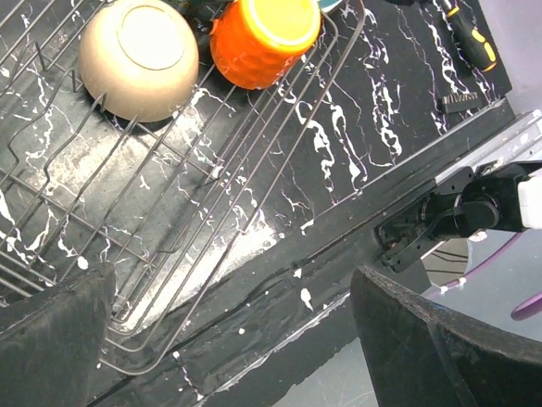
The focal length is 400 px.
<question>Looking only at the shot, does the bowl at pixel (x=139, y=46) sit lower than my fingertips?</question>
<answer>no</answer>
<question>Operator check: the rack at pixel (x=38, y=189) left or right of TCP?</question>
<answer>left</answer>
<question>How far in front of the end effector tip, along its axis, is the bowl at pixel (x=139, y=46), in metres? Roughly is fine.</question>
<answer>0.25</answer>
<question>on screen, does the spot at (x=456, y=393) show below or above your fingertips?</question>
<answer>below</answer>
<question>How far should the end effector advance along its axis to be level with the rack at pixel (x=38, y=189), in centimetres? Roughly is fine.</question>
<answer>19</answer>
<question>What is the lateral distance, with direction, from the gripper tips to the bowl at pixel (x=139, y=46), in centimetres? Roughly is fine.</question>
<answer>left by 8</answer>
